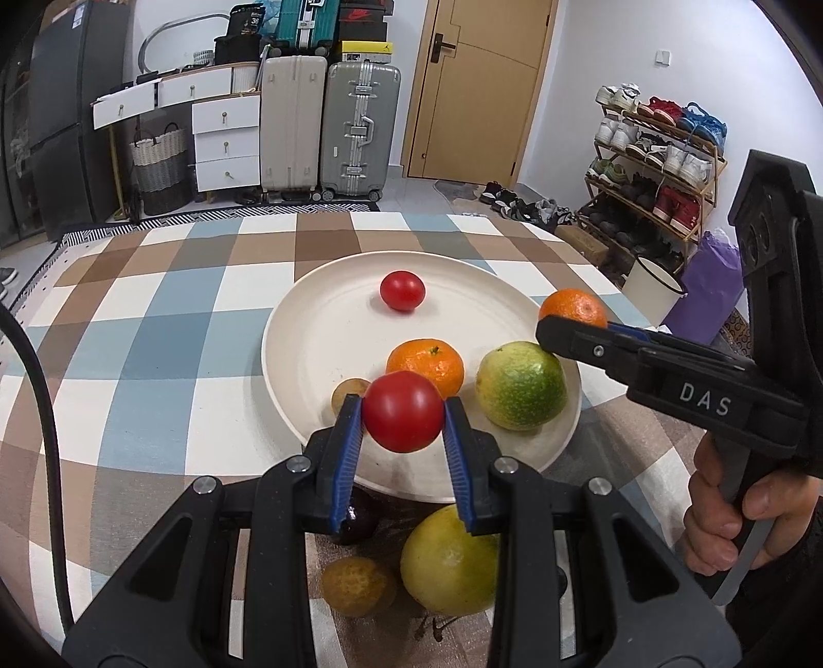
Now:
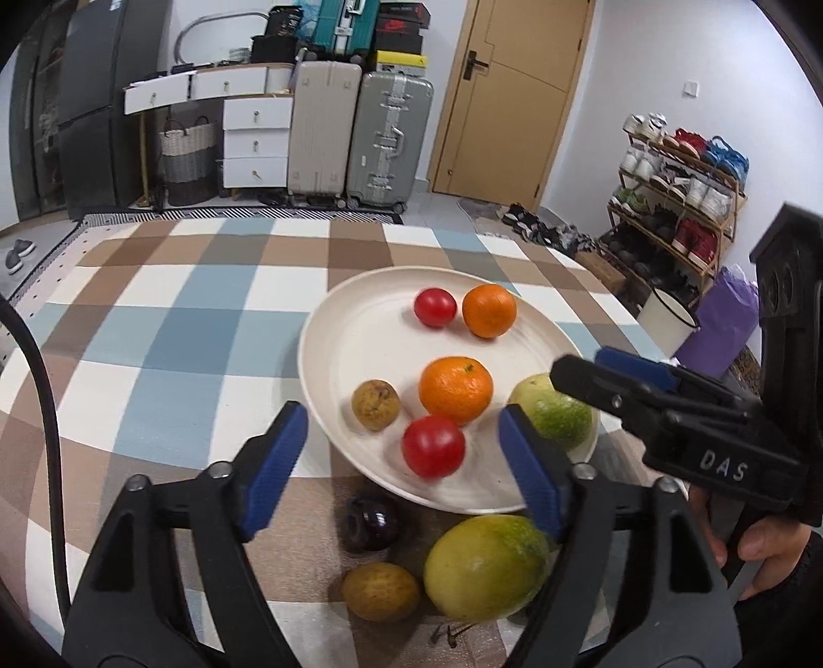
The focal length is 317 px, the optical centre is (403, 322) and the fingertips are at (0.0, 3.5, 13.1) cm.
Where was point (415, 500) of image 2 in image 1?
[383, 491]
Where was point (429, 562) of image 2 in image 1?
[404, 555]
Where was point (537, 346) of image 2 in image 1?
[512, 322]
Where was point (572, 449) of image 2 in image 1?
[544, 424]
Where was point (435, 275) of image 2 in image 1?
[402, 258]
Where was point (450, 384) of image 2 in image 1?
[415, 368]
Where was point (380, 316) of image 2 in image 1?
[347, 304]
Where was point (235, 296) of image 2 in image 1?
[205, 299]
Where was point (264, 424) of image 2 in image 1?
[237, 423]
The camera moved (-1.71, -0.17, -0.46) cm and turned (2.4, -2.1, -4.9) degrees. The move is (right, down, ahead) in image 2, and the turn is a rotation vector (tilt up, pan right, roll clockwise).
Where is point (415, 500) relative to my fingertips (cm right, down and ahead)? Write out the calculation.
Same point in image 1: (383, 491)
Lens distortion: too large to triangulate
Depth by eye: about 13.5 cm
Right of the camera: about 0.6 cm
Down from the camera: about 8.6 cm
From the fingertips = (right, down, depth) - fingertips = (0.6, 8.6, 13.5) - (0.0, 3.5, 13.1) = (0.6, 5.1, 0.4) cm
If I closed now, would that point be between the fingertips? no
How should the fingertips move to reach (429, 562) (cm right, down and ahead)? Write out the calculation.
Same point in image 1: (404, 555)
Lens distortion: too large to triangulate
Depth by eye: about 11.4 cm
Right of the camera: about 1.2 cm
Down from the camera: about 11.1 cm
From the fingertips = (right, down, depth) - fingertips = (1.2, 11.1, 11.4) - (0.0, 3.5, 13.1) = (1.2, 7.6, -1.7) cm
If I closed now, would that point be between the fingertips? no
